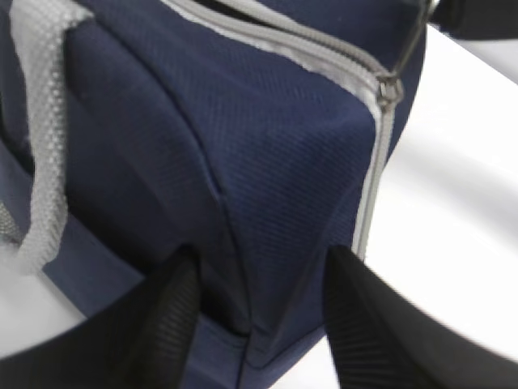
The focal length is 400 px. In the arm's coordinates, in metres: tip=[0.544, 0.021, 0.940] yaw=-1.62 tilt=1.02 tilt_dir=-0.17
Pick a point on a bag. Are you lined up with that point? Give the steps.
Bag: pixel (244, 162)
Where the gripper would land if lowered straight down: (268, 299)
Gap right in the picture ≈ -0.015 m
Gap up in the picture ≈ 0.013 m
Picture right, in the arm's axes = (cos(yaw), sin(yaw)) = (cos(-1.62), sin(-1.62)) = (-0.049, -0.999)
Picture up, in the arm's axes = (-sin(yaw), cos(yaw)) = (0.999, -0.049)
Move = gap right × picture right + gap up × picture up = -0.015 × (-0.049, -0.999) + 0.013 × (0.999, -0.049) = (0.014, 0.014) m
Goal = tip + move = (0.544, 0.021) + (0.014, 0.014) = (0.558, 0.035) m
Length of the move = √(0.014² + 0.014²) = 0.01980 m
Lined up (within 0.02 m)? 0.01980 < 0.02, so yes
